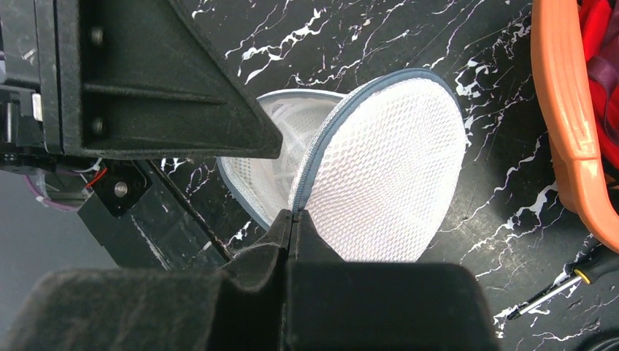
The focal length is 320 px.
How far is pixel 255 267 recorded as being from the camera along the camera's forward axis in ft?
0.257

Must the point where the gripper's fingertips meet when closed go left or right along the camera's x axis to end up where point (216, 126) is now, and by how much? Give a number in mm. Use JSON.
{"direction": "left", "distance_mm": 32}

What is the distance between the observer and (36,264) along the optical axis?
0.443m

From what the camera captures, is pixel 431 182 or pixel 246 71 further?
pixel 246 71

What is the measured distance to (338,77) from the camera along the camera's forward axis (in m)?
0.365

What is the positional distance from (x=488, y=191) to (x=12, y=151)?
475 mm

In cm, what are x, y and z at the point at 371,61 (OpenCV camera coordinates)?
(6.9, -13.3, 35.8)

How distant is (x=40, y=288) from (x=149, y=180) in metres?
0.421

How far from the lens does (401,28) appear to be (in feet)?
1.161

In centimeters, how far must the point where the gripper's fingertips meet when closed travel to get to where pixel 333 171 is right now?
2.8

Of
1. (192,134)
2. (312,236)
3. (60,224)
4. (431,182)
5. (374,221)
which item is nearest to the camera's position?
(312,236)

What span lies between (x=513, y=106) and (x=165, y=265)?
43.5cm

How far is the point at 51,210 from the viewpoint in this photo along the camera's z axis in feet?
1.461

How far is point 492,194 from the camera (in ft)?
1.041

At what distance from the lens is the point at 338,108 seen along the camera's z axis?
0.483ft

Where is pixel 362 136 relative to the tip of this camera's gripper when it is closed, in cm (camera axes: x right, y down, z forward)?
(3.3, -3.8, 0.4)

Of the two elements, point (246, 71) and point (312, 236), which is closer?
point (312, 236)

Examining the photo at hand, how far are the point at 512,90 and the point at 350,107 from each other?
0.864ft

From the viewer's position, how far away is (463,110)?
33.0 centimetres

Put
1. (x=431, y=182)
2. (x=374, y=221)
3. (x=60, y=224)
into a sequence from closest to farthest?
1. (x=374, y=221)
2. (x=431, y=182)
3. (x=60, y=224)

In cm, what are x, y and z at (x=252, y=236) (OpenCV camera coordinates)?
(-6.7, 6.8, 37.2)

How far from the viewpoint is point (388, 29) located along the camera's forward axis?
35.7 cm

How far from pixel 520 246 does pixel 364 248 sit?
0.703 ft

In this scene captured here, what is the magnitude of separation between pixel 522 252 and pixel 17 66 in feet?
1.252

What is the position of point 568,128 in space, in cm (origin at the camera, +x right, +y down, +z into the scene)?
(17.5, -3.4, 21.2)

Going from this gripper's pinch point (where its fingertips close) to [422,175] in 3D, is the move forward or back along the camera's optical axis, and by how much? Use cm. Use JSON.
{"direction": "forward", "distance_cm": 4.7}

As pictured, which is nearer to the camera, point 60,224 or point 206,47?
point 206,47
